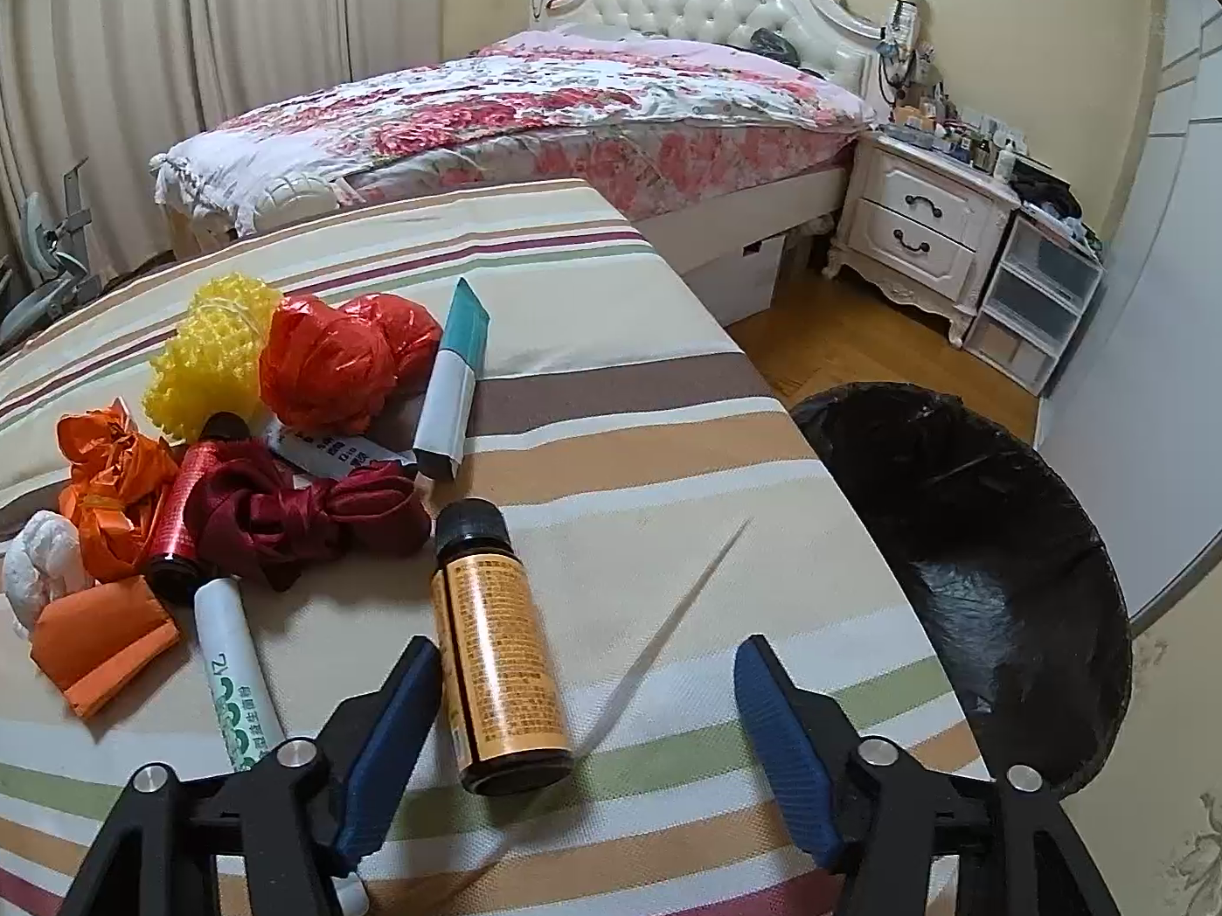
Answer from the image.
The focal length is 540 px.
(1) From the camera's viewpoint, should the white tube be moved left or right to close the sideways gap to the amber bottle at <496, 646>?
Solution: Right.
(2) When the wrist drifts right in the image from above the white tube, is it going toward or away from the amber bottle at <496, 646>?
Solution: Toward.
